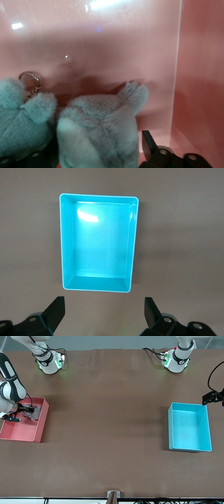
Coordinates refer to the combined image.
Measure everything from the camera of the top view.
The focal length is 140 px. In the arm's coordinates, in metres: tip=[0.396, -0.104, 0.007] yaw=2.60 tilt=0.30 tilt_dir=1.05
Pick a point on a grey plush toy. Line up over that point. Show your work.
Grey plush toy: at (97, 136)
Going straight down, the gripper lands at: (104, 127)
Offset right in the picture: about -0.002 m
Offset up in the picture: about 0.041 m, after correcting for the viewing angle (in raw pixels, the point is below the landing spot)
Picture right, in the arm's axes = (cos(yaw), sin(yaw)) = (cos(2.60), sin(2.60)) = (-0.857, 0.516)
Picture up, in the arm's axes = (-sin(yaw), cos(yaw)) = (-0.516, -0.857)
Move = offset right * picture right + offset up * picture up = -0.002 * (-0.857, 0.516) + 0.041 * (-0.516, -0.857) = (-0.019, -0.036) m
New position = tip + move = (0.396, -0.104) + (-0.019, -0.036) = (0.377, -0.140) m
Distance to move = sqrt((-0.019)^2 + (-0.036)^2) = 0.041 m
Lined up to begin with (within 0.02 m)? 0.041 >= 0.02, so no
